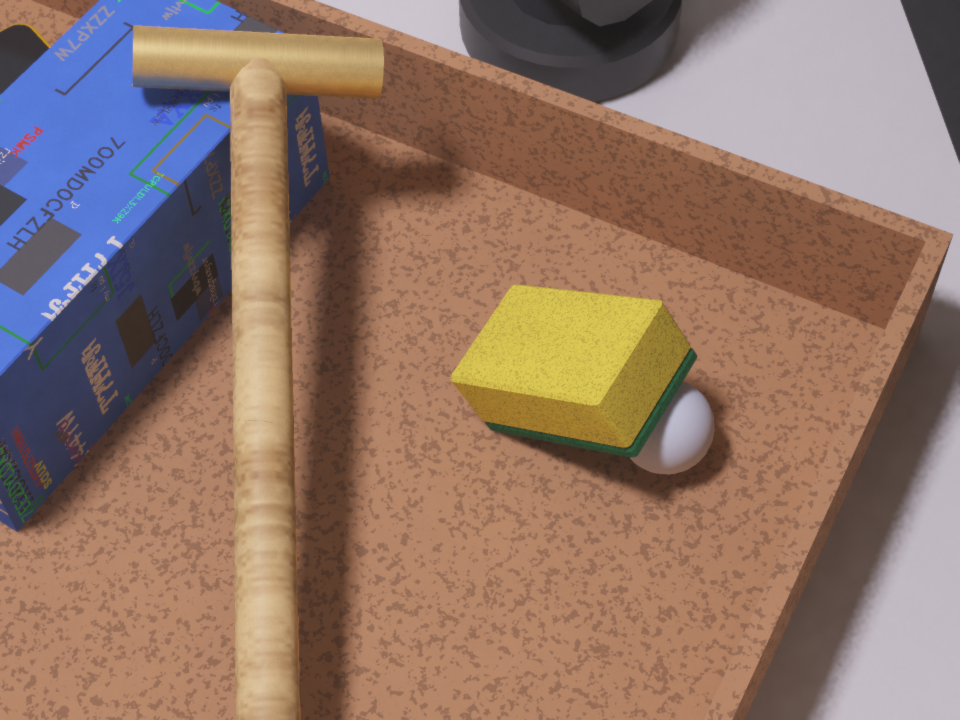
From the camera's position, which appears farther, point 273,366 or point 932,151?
point 932,151

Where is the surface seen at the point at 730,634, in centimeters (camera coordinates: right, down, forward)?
(10.7, 11.7, 73.6)

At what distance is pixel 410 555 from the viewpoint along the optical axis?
2.492ft

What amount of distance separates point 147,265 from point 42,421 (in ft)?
0.268

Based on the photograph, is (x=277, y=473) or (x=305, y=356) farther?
(x=305, y=356)

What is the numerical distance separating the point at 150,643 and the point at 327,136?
0.950 ft

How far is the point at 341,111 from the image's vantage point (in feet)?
2.931

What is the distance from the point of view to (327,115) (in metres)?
0.901

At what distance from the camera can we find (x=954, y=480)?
0.778m

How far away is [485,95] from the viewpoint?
82.6 cm

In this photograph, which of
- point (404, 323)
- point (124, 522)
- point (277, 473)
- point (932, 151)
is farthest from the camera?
point (932, 151)

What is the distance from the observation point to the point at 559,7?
0.879 m

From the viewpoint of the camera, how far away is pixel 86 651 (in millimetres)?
738

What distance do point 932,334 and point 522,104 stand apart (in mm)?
223

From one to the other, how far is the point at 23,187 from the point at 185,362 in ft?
0.383

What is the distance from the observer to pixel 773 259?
0.819m

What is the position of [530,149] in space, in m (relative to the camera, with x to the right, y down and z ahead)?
(0.025, -0.103, 0.842)
